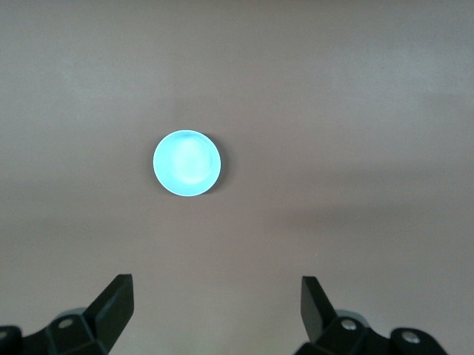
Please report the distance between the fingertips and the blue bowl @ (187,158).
About 16.2 inches.
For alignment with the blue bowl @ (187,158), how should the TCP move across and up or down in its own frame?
Left 3.4 inches, up 2.1 inches.
